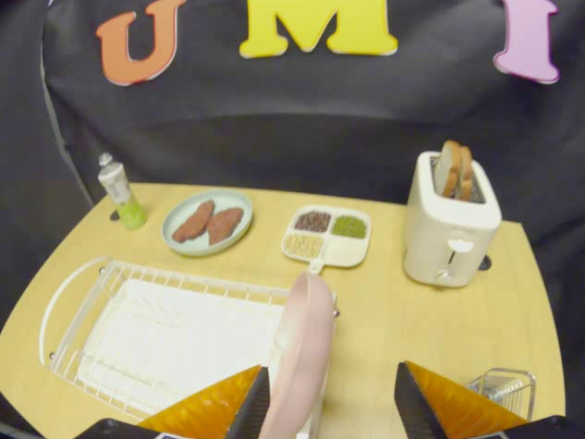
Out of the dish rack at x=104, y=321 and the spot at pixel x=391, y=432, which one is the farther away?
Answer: The dish rack at x=104, y=321
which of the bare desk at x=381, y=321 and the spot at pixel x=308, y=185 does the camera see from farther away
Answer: The spot at pixel x=308, y=185
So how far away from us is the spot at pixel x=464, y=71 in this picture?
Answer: 19.0 in
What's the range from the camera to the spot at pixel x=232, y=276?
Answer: 19.9 in
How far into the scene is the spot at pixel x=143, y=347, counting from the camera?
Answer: 15.1 in
